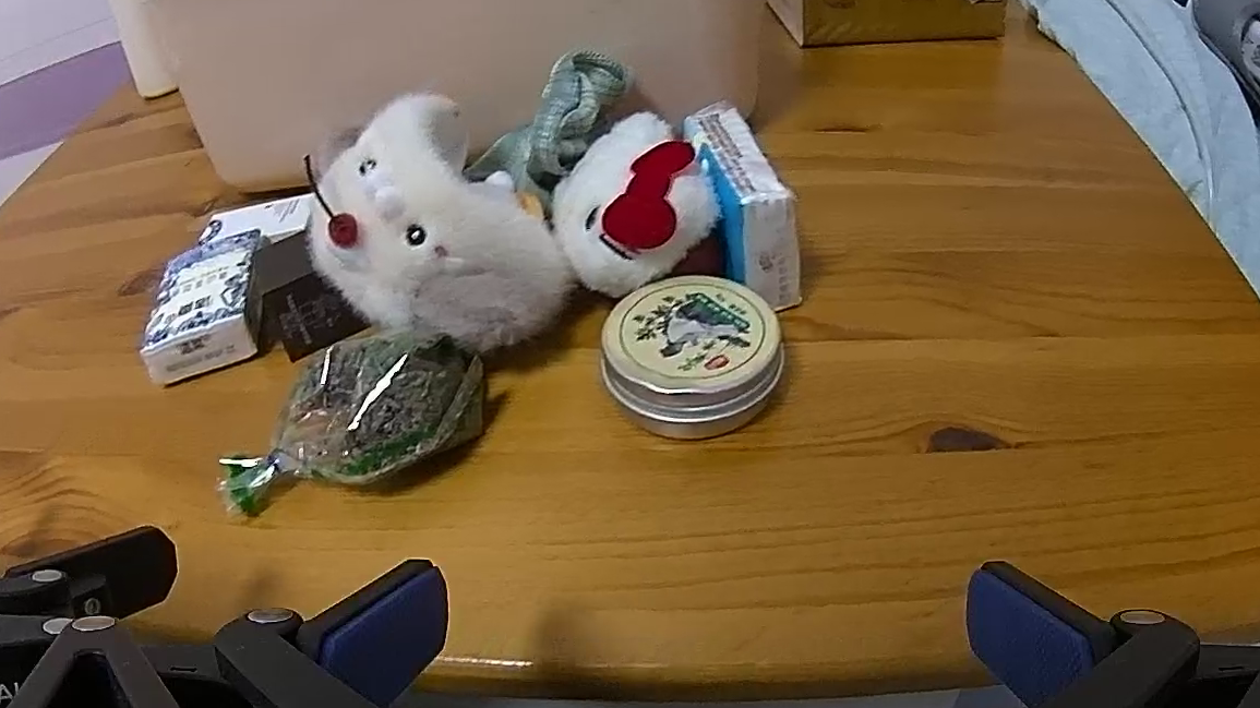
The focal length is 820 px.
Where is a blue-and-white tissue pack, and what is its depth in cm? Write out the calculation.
Pixel: (754, 201)
Endpoints: (718, 217), (793, 194)
Span in the image = sqrt((793 - 718)^2 + (217 - 194)^2) = 78 px
Real span: about 2.5 cm
Depth = focal length * real span / span in the image = 820 * 2.5 / 78 = 26.3 cm
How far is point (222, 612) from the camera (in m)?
0.194
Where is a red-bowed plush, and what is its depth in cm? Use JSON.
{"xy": [634, 212], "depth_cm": 23.7}
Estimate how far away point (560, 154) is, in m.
0.273
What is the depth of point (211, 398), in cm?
25.7
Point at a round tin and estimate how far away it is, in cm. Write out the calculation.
Pixel: (694, 354)
Endpoints: (600, 358), (786, 358)
Span in the image = 786 - 600 = 186 px
Real span: about 5.3 cm
Depth = focal length * real span / span in the image = 820 * 5.3 / 186 = 23.4 cm
